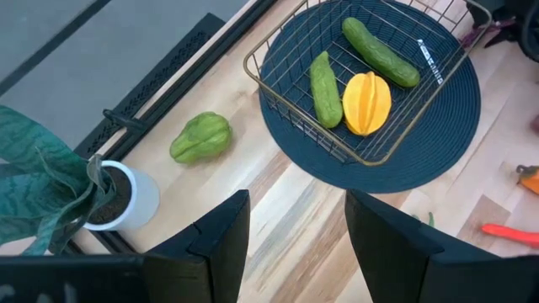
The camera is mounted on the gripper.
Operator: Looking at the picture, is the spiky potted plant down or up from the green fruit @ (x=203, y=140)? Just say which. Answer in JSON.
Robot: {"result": "down"}
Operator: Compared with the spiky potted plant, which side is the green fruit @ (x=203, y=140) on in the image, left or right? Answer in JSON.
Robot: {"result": "right"}
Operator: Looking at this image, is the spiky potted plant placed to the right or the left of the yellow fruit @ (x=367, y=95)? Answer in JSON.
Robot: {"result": "left"}
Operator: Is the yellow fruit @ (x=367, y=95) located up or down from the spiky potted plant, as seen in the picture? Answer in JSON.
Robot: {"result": "up"}
